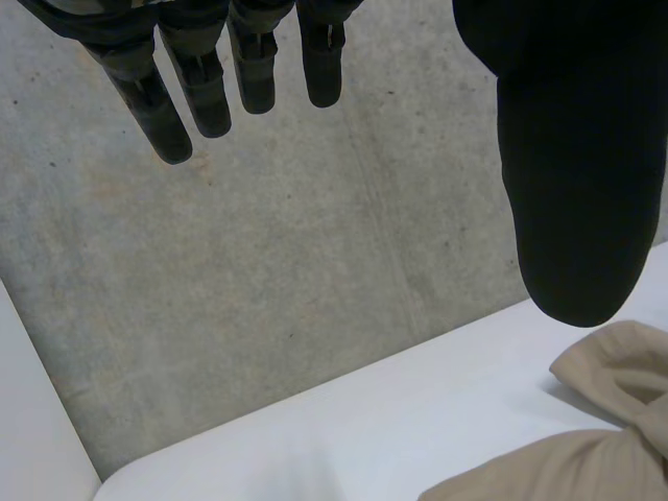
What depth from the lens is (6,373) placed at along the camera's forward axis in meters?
0.539

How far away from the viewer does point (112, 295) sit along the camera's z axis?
0.625 metres

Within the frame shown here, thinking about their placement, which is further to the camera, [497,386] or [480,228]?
[480,228]

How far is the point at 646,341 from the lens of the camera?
41.8 centimetres

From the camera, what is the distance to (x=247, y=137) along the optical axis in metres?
0.635

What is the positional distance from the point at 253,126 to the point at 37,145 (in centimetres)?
30.7

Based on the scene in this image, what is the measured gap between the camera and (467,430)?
47.7cm

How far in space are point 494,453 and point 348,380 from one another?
0.964 ft

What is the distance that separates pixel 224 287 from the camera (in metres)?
0.656

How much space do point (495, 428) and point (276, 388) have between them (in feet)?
1.195

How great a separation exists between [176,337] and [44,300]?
19.8cm

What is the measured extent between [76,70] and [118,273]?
298mm

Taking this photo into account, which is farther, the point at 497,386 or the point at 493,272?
the point at 493,272

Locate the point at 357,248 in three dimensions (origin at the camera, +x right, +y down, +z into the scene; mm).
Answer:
(38, -9, 692)

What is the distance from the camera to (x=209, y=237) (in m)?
0.642

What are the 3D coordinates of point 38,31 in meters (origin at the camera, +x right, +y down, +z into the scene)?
(-0.412, -0.309, 0.565)

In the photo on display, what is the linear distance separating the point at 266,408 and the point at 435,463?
33.0 cm

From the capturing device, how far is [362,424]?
556 mm

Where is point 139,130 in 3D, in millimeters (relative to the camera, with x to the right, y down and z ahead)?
(-290, -183, 604)

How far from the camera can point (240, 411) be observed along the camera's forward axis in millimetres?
684
